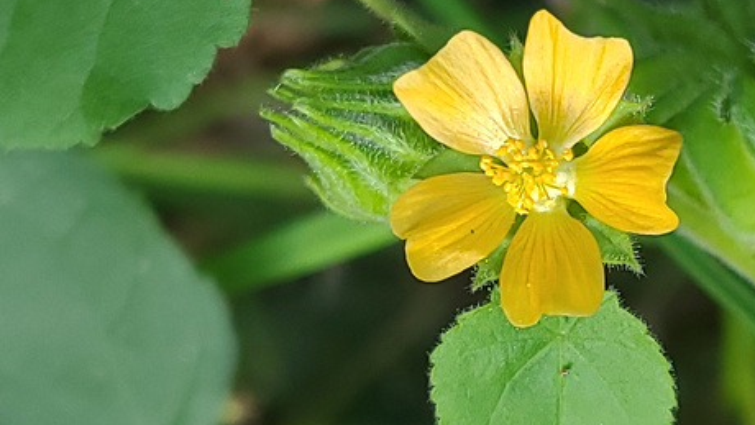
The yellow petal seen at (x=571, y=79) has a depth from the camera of 4 inches.
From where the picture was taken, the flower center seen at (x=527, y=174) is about 5 inches away.
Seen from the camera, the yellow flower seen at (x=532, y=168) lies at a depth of 5 inches.
